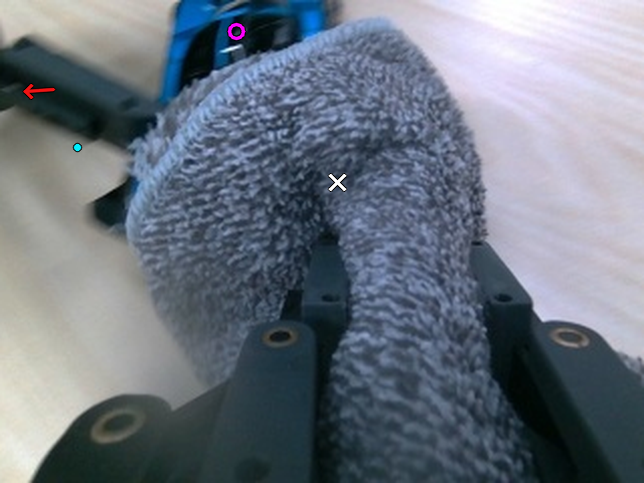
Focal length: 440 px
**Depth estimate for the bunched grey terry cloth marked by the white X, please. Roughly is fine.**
approximately 0.09m

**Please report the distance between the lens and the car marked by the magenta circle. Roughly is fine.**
approximately 0.15m

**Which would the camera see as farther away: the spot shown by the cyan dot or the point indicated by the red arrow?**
the spot shown by the cyan dot

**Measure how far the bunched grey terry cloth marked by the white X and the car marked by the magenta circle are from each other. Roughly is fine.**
approximately 0.09m

